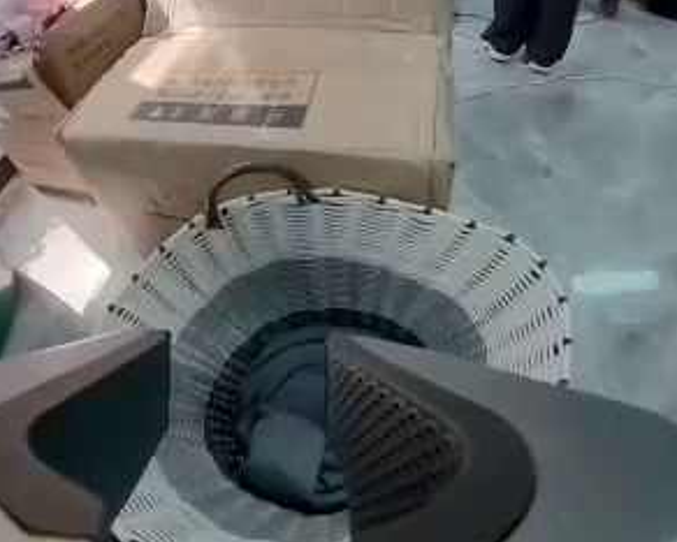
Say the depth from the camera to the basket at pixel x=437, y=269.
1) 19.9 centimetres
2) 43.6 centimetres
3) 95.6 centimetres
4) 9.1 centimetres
2
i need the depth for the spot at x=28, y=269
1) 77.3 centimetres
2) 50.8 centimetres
1
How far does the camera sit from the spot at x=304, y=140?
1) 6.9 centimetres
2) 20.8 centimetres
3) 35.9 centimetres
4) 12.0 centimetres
3
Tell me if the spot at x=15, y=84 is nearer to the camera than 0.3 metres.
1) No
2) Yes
1
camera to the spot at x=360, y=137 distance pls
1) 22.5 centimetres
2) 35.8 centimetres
2
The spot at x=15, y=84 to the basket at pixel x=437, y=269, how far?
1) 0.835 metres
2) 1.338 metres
1
